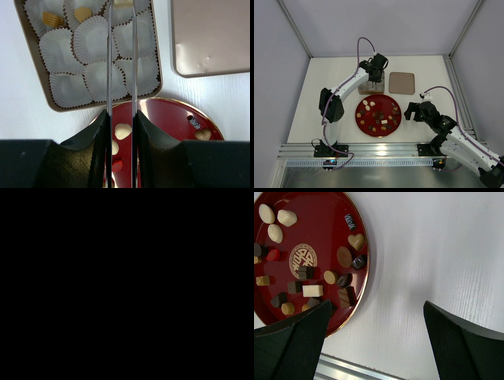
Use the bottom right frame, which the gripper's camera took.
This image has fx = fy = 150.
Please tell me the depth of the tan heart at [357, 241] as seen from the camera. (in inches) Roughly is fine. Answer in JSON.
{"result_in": 10}
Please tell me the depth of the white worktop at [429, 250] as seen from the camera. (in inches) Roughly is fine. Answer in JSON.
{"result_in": 9}
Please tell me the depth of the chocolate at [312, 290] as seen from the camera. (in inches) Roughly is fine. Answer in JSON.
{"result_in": 11}
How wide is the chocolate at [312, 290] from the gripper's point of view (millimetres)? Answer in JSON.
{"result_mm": 20}
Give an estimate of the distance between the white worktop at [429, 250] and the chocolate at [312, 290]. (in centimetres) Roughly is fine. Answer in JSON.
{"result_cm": 21}
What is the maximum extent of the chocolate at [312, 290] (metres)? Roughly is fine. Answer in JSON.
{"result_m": 0.04}
